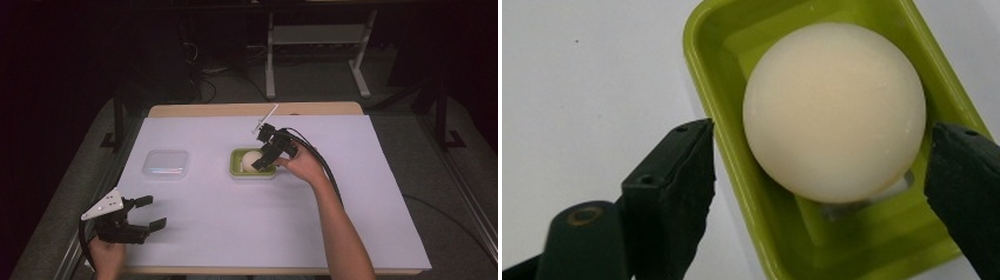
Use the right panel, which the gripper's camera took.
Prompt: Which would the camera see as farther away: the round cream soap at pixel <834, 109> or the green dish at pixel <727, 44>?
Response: green dish

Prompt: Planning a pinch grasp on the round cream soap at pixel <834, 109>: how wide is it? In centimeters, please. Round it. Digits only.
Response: 7

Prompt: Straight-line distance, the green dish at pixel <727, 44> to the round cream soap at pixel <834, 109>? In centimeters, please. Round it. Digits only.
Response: 7

